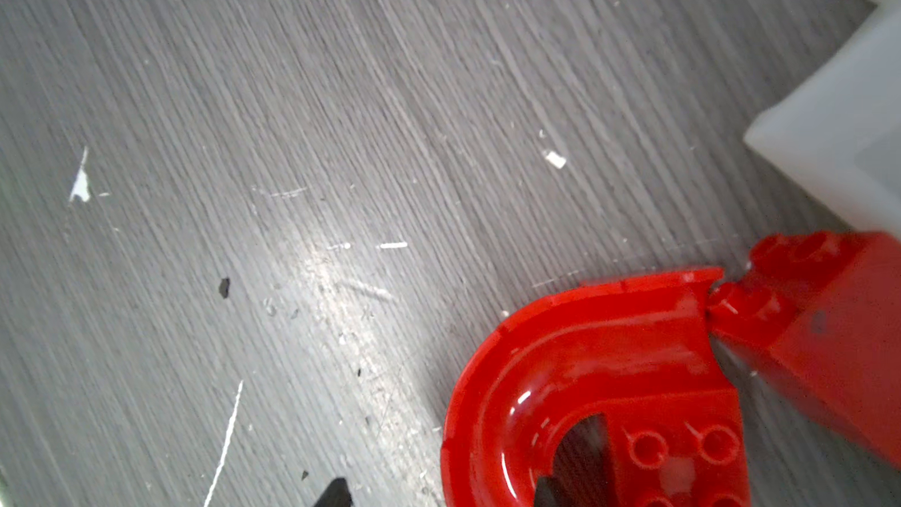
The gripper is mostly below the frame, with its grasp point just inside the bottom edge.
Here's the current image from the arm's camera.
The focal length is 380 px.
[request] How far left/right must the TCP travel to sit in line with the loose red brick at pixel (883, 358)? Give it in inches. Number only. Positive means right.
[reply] 3.6
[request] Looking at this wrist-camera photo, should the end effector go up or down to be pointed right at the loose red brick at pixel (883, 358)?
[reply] up
